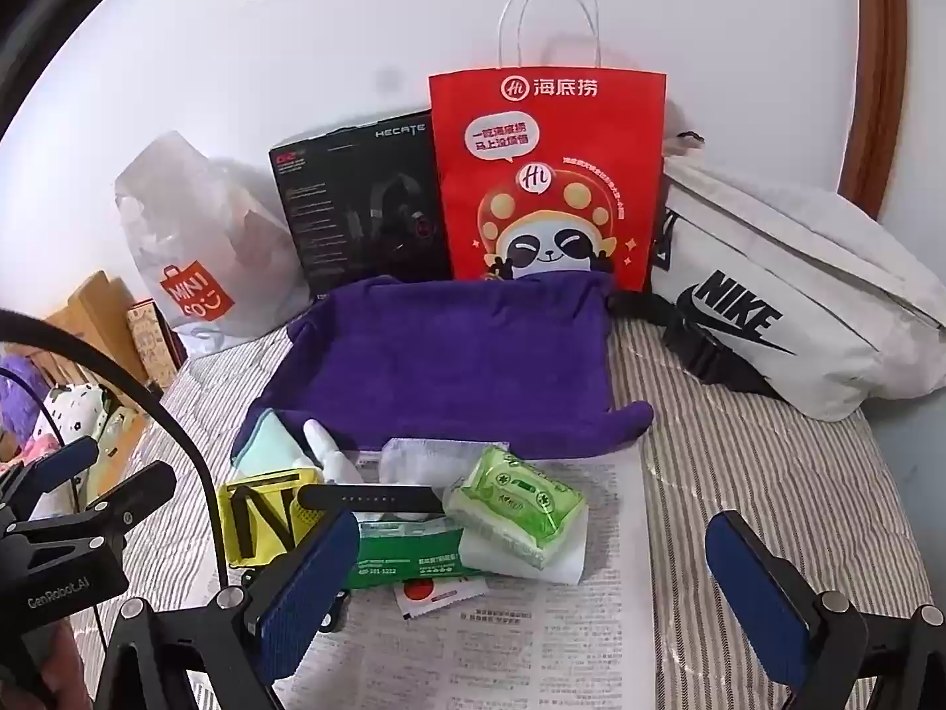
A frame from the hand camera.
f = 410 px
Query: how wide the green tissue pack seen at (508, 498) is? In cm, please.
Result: about 5.3 centimetres
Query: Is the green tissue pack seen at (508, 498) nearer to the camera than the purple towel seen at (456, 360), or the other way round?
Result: the green tissue pack
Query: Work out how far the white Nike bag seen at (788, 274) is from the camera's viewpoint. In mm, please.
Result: about 302 millimetres
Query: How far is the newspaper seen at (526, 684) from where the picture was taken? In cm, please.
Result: about 20.7 centimetres
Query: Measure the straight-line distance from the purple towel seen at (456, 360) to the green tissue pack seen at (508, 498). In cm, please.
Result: about 20.5 centimetres
